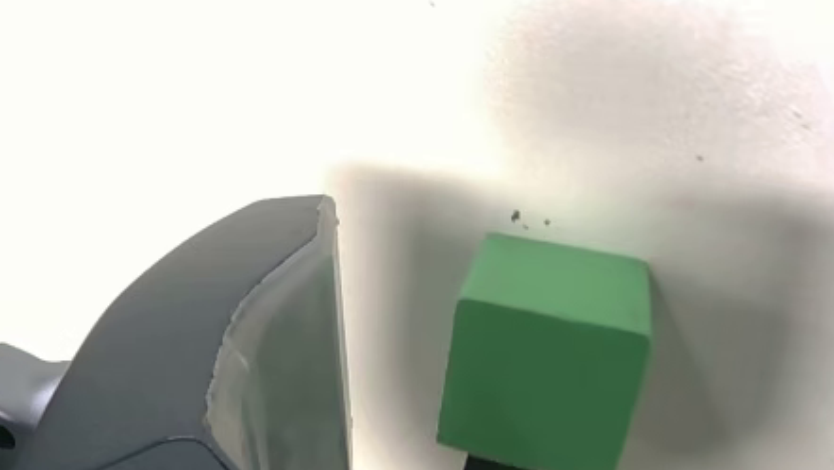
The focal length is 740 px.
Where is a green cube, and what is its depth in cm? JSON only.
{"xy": [548, 355], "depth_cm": 15.1}
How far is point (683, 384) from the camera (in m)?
0.19
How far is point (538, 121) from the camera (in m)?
0.17
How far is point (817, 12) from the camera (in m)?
0.15
